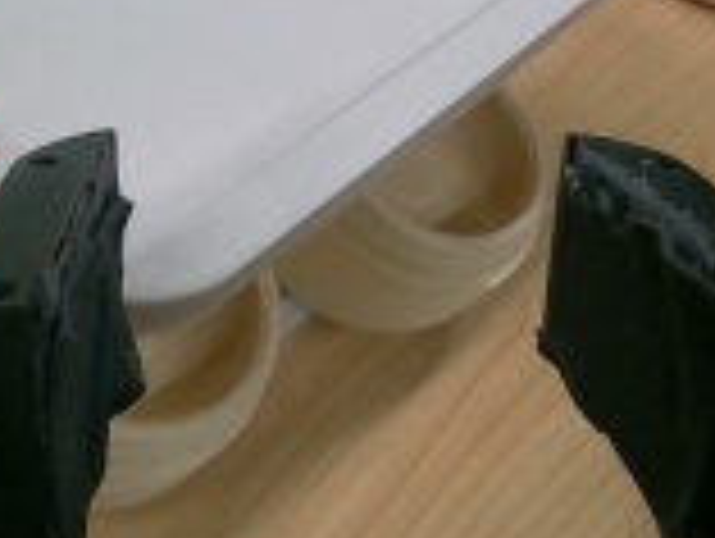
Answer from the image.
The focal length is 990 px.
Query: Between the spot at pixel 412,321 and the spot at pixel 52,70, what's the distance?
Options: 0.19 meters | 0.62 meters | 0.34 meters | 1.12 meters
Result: 0.19 meters
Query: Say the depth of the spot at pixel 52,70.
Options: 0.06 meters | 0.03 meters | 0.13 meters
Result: 0.13 meters
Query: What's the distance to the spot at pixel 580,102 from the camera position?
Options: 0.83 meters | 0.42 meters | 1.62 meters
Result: 0.42 meters
